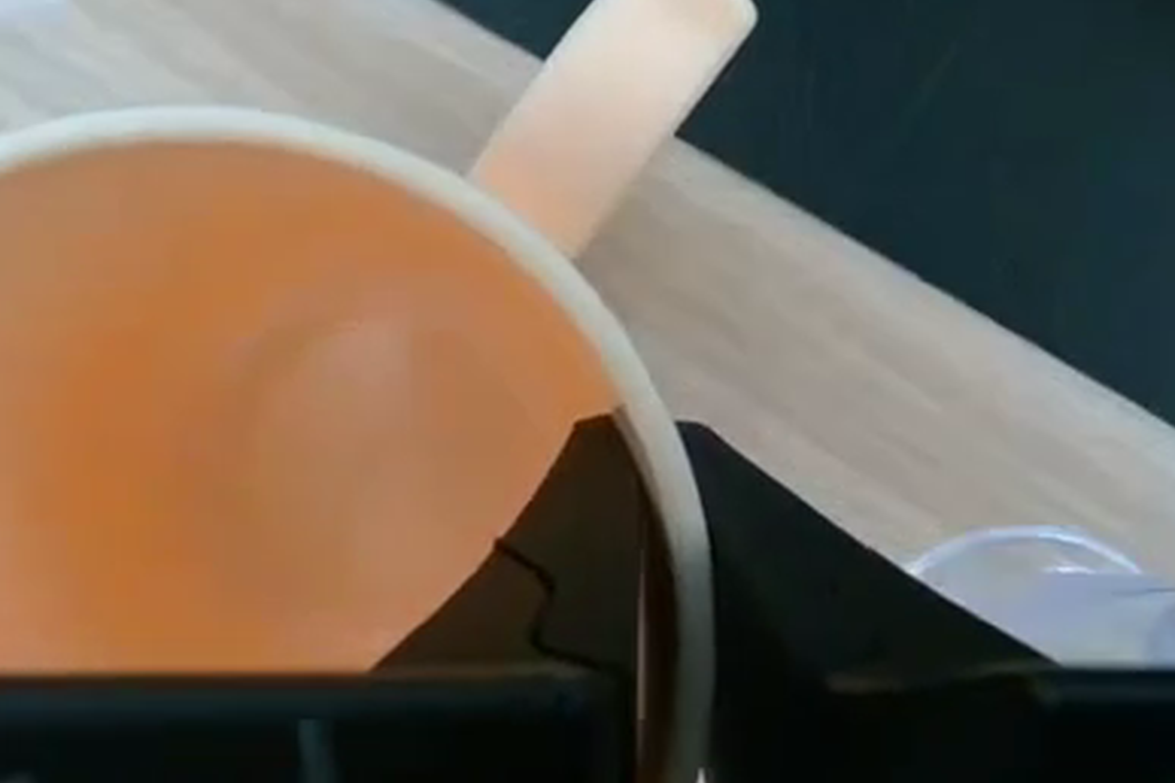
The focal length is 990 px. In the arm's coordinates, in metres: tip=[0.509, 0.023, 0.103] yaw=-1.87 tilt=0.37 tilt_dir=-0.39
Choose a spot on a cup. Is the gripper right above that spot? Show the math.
Cup: at (253, 420)
Going straight down, the gripper lands at: (610, 425)
Offset right in the image ≈ -0.056 m
Offset up in the image ≈ 0.003 m
Image right, in the arm's axes = (cos(yaw), sin(yaw)) = (cos(-1.87), sin(-1.87)) = (-0.295, -0.956)
Image up, in the arm's axes = (-sin(yaw), cos(yaw)) = (0.956, -0.295)
Move = offset right × image right + offset up × image up = -0.056 × (-0.295, -0.956) + 0.003 × (0.956, -0.295) = (0.019, 0.053) m
New position = tip + move = (0.509, 0.023) + (0.019, 0.053) = (0.528, 0.076) m
Length of the move = √(0.019² + 0.053²) = 0.056 m
Lined up (within 0.02 m)? 0.056 ≥ 0.02, so no
